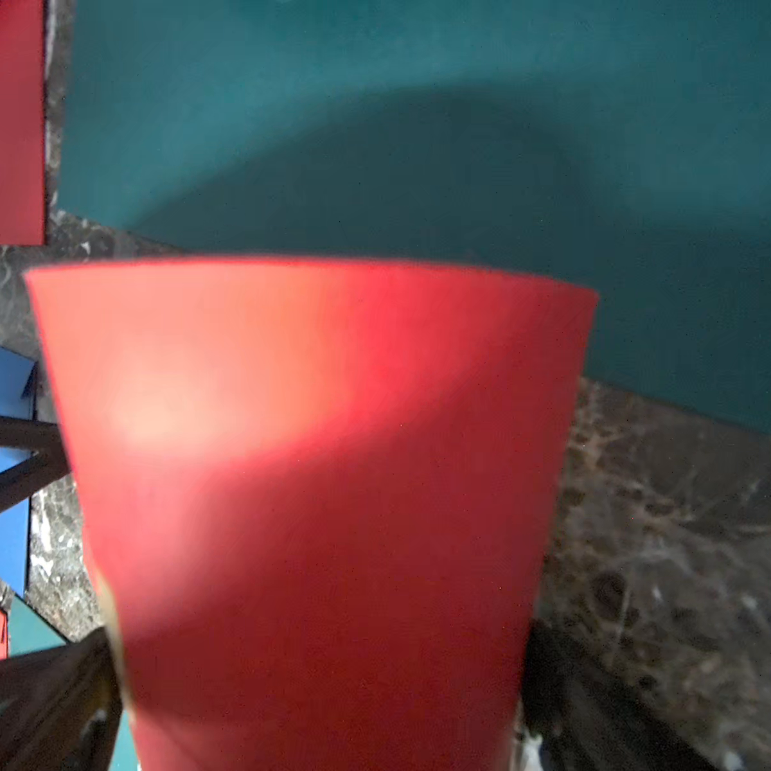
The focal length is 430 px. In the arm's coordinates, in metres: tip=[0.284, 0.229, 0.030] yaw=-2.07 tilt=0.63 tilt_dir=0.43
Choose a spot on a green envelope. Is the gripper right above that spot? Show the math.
Green envelope: at (655, 151)
Where the gripper would land: (369, 590)
Gap right in the picture ≈ 0.055 m
Gap up in the picture ≈ 0.094 m
Picture right, in the arm's axes = (cos(yaw), sin(yaw)) = (cos(-2.07), sin(-2.07)) = (-0.479, -0.878)
Picture up, in the arm's axes = (-sin(yaw), cos(yaw)) = (0.878, -0.479)
Move = gap right × picture right + gap up × picture up = 0.055 × (-0.479, -0.878) + 0.094 × (0.878, -0.479) = (0.056, -0.093) m
New position = tip + move = (0.284, 0.229) + (0.056, -0.093) = (0.340, 0.136) m
Length of the move = √(0.056² + (-0.093)²) = 0.109 m
Lined up (within 0.02 m)? 0.109 ≥ 0.02, so no
